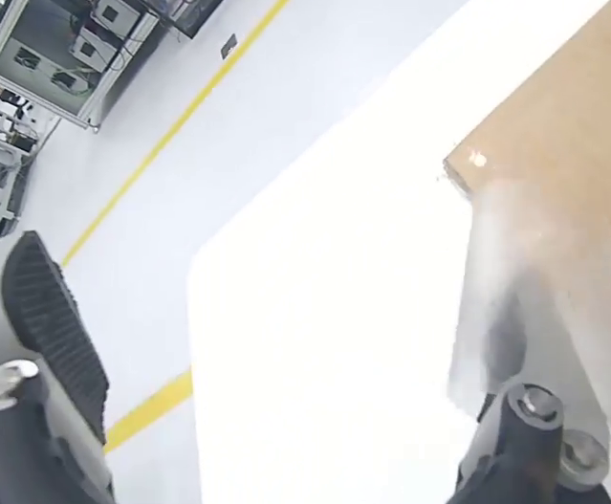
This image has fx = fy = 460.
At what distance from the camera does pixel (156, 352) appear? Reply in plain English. About 1.76 meters from the camera.
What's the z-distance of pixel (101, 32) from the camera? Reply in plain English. Looks like 2.94 meters.
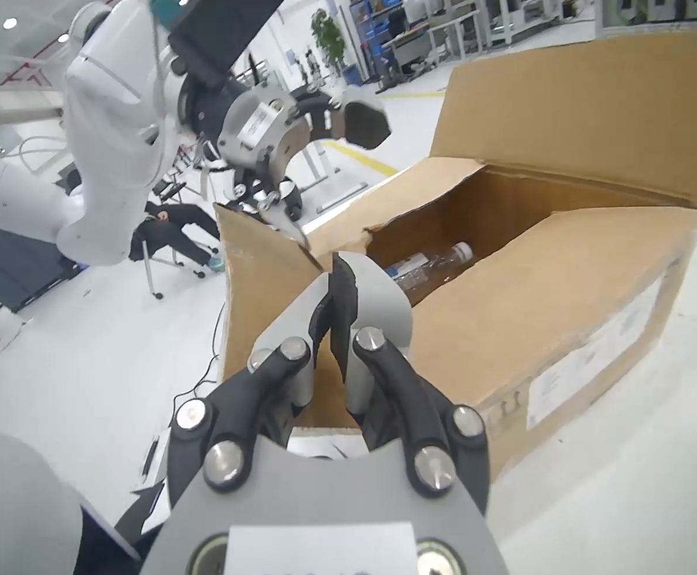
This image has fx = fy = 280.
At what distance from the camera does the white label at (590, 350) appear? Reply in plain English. About 0.18 meters from the camera.
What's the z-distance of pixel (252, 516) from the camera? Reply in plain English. Looks like 0.05 meters.
